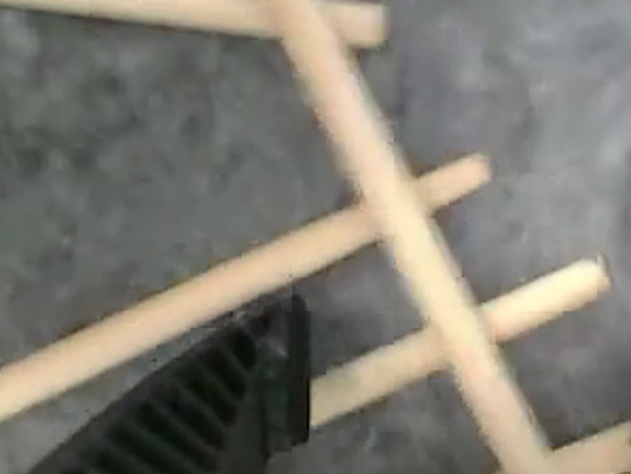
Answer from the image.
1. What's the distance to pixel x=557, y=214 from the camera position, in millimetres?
126
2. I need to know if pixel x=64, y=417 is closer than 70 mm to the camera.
No
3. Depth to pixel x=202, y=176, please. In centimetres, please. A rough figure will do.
12
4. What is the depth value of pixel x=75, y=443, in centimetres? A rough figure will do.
10
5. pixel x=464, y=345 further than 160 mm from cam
No
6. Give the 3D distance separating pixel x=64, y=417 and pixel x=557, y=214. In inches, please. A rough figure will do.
3
